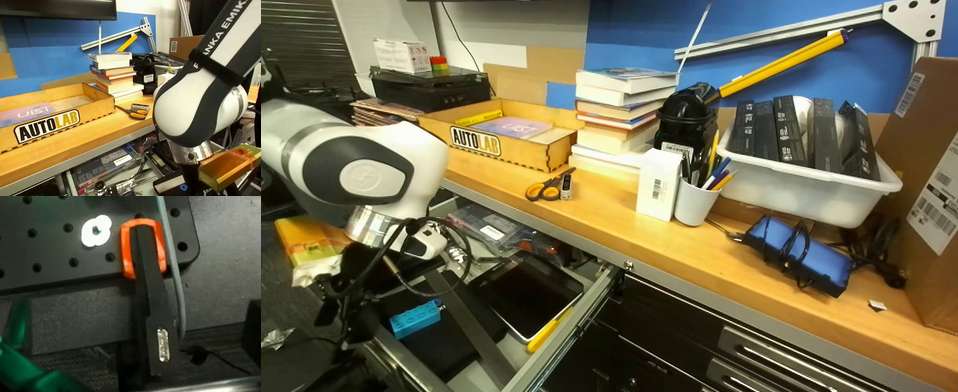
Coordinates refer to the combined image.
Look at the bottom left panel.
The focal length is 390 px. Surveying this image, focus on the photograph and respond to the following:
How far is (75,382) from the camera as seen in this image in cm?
9.3

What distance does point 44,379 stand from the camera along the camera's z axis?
0.301 feet

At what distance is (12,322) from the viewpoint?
13.1 cm

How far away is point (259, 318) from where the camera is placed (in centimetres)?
15.8

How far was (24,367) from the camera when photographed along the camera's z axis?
102 millimetres

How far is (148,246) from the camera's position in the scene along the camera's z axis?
9.87 inches

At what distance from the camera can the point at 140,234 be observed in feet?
0.83

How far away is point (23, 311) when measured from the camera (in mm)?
140
